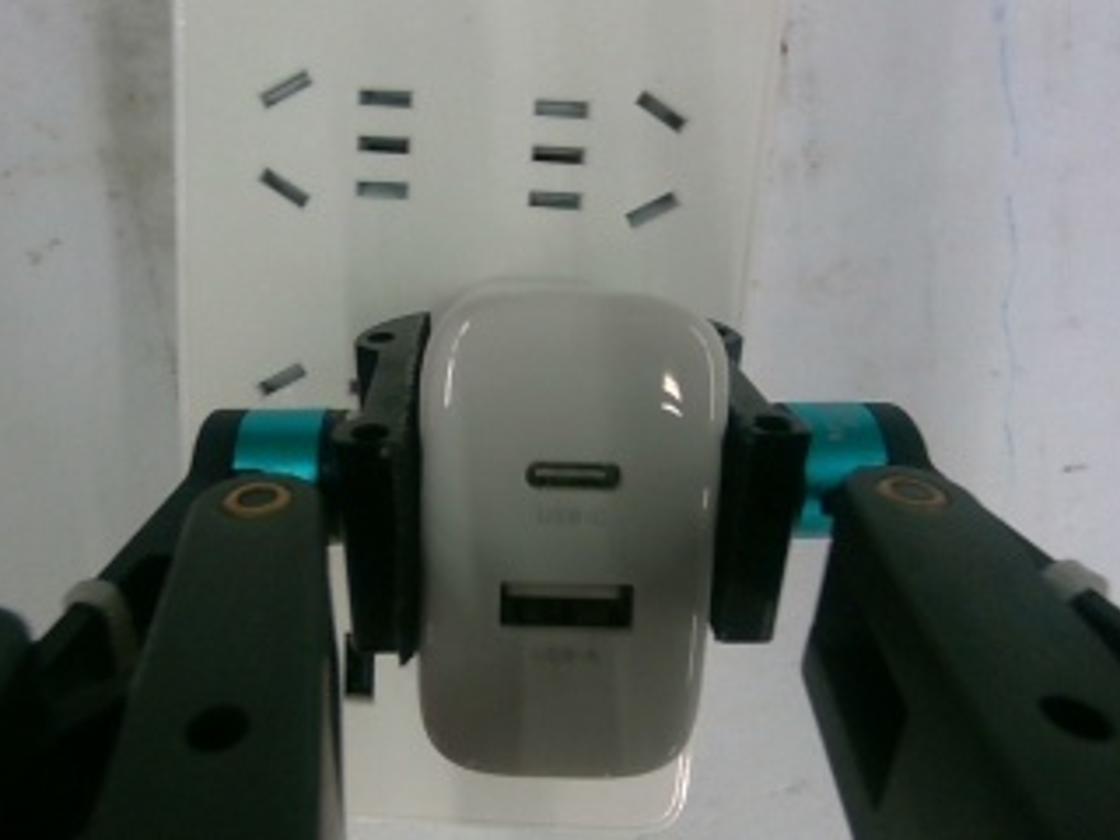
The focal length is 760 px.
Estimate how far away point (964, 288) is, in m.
0.140
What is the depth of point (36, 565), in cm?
15.3
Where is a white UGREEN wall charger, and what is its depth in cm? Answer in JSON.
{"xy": [575, 372], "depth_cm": 8.7}
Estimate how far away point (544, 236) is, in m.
0.110
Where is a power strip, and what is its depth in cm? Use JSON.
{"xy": [432, 148], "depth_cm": 10.8}
